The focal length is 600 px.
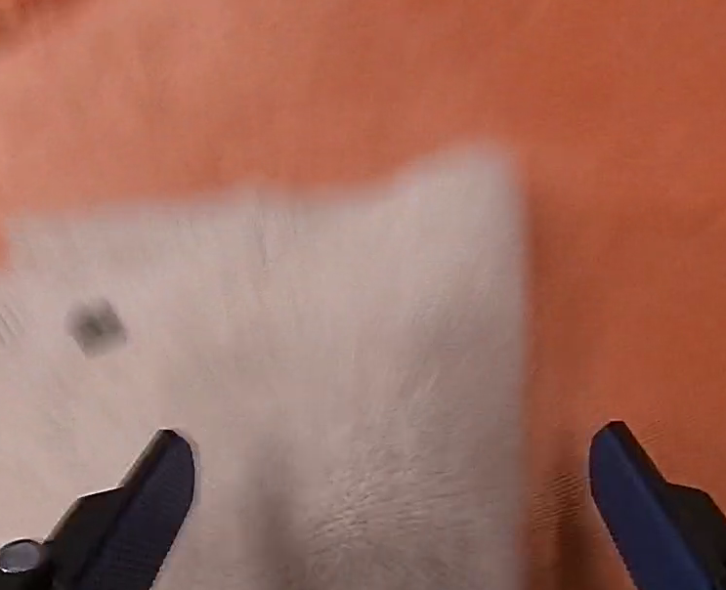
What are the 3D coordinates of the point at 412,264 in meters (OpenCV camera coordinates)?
(0.013, -0.008, 0.155)

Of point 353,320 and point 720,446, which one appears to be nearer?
point 720,446

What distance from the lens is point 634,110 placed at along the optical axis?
180mm

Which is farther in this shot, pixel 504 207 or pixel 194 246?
pixel 194 246

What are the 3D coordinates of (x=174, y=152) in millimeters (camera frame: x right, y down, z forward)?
(-88, -65, 263)

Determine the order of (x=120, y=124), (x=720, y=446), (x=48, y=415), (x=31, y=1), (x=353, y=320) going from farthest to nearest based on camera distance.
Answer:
(x=31, y=1) → (x=120, y=124) → (x=48, y=415) → (x=353, y=320) → (x=720, y=446)

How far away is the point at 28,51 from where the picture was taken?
19.94 inches

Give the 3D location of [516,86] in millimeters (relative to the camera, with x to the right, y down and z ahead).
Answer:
(56, -77, 207)

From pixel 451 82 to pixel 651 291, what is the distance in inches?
4.69

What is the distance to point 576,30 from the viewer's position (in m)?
0.215

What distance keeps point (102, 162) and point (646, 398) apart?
0.894ft

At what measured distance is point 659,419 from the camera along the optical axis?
125 mm

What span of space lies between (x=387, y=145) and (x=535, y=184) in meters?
0.060

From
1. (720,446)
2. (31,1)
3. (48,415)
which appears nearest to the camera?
(720,446)

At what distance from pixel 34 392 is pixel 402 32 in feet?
0.705

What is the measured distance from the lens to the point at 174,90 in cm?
30.1

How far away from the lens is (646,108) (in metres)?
0.179

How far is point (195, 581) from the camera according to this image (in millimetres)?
131

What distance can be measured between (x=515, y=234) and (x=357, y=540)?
0.277 ft

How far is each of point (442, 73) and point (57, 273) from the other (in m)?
0.174

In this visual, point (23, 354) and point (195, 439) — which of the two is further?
point (23, 354)

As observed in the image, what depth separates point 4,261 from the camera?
0.271 m

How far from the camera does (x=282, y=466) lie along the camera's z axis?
0.456 ft
